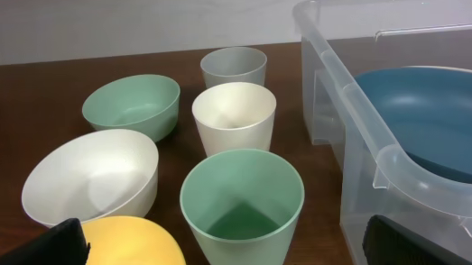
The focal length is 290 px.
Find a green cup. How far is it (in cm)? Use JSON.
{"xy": [242, 188], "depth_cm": 23.2}
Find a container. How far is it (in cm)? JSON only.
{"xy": [447, 28], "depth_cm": 31.9}
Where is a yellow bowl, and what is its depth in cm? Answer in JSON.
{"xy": [135, 262], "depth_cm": 23.3}
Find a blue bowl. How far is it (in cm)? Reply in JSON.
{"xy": [445, 106], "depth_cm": 32.7}
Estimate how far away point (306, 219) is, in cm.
25.9
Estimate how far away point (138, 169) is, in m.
0.316
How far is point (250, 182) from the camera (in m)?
0.228
